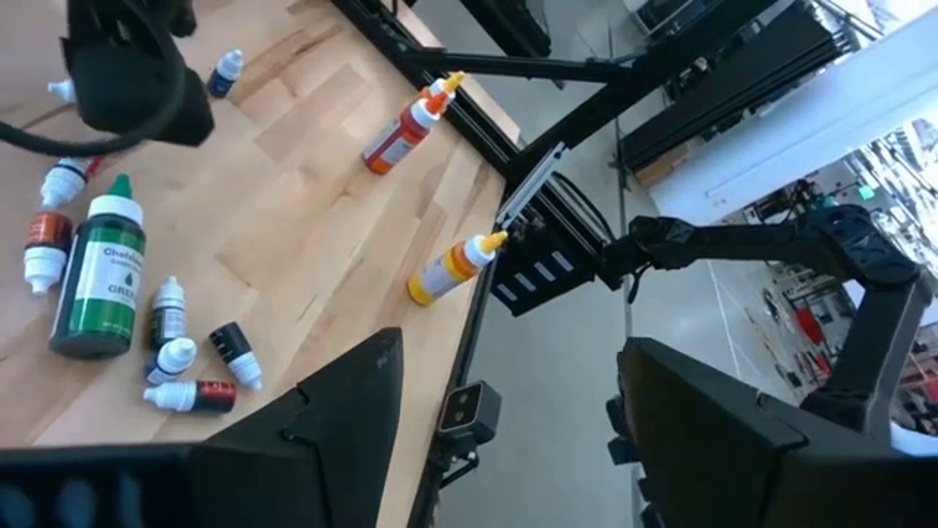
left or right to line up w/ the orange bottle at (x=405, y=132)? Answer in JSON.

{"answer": "left"}

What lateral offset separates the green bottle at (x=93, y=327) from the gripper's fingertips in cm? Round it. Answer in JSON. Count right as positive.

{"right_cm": -21}

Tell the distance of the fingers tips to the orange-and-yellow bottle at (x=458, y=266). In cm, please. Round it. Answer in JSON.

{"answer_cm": 33}

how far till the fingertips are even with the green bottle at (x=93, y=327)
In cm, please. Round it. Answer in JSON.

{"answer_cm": 12}

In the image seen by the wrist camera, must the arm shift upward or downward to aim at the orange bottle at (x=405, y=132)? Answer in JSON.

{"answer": "up"}

